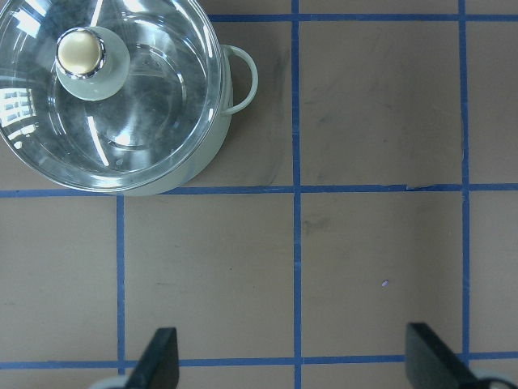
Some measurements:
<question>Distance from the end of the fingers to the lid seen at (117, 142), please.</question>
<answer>About 35.2 cm from the lid seen at (117, 142).</answer>
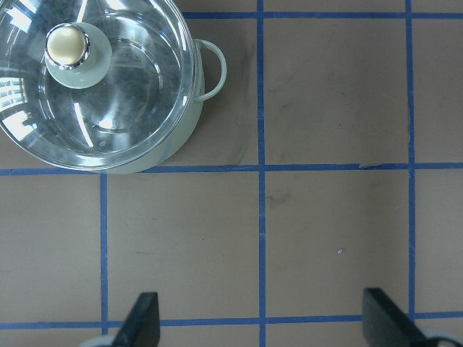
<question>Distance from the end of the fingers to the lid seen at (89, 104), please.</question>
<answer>About 36.5 cm from the lid seen at (89, 104).</answer>
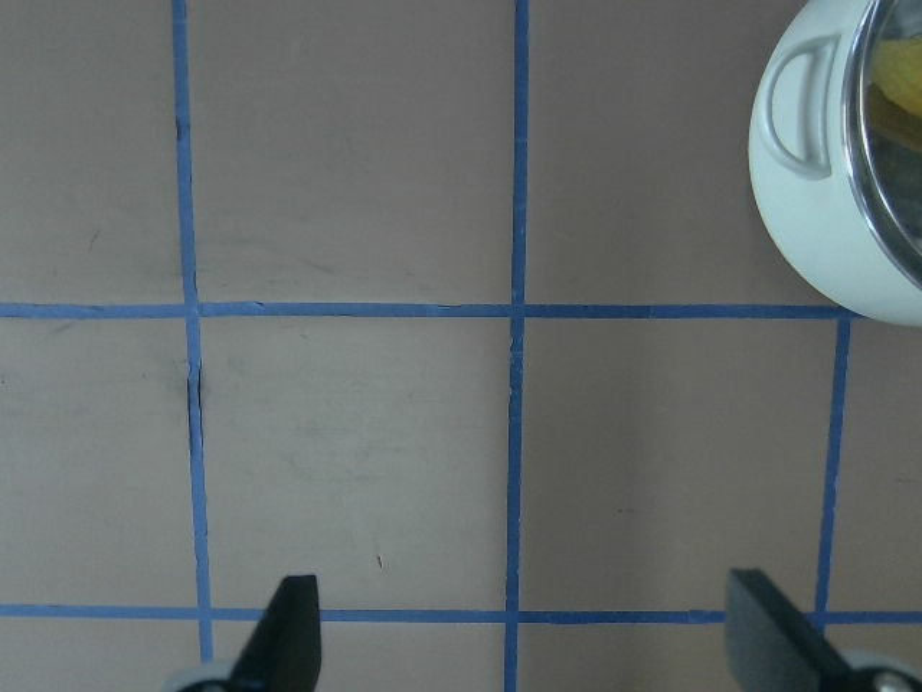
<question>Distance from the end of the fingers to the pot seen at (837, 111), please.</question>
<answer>About 31.7 cm from the pot seen at (837, 111).</answer>
